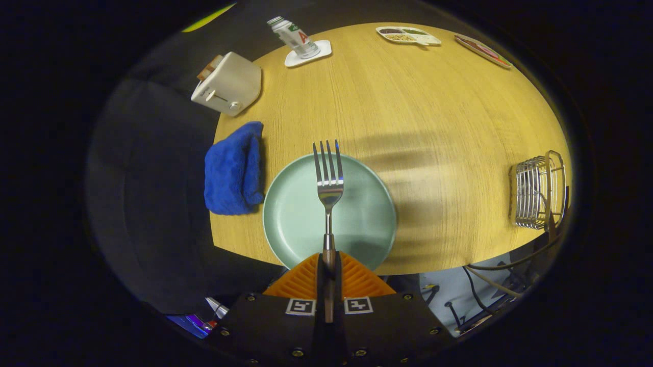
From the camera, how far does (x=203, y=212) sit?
16.40 inches

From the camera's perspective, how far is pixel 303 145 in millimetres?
277

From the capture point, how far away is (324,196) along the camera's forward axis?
164mm

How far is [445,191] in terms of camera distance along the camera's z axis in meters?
0.18

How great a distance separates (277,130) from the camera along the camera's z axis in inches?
12.15

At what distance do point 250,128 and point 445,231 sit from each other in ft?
1.29

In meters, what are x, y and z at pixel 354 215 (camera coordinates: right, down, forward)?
(0.033, 0.047, 0.223)

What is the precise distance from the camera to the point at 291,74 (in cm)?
33.2

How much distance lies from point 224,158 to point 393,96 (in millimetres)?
326

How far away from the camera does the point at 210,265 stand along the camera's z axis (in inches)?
15.12

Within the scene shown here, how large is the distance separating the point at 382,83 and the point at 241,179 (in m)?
0.32

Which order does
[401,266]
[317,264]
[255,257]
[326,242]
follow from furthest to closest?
[255,257]
[401,266]
[326,242]
[317,264]

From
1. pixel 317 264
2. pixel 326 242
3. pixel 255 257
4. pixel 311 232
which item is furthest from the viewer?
pixel 255 257

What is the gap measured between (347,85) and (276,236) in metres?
0.35

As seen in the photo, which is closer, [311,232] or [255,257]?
[311,232]

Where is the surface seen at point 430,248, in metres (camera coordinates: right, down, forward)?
(0.135, 0.098, 0.178)

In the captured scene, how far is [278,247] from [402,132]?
0.29 metres

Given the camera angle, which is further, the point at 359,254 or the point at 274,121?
the point at 274,121

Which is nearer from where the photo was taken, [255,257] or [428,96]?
[428,96]

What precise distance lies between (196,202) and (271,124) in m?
0.39

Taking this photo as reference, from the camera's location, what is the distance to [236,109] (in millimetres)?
323

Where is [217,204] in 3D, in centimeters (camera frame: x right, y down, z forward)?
(-22.9, 4.3, 27.2)

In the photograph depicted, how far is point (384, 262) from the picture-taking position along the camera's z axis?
0.20 meters
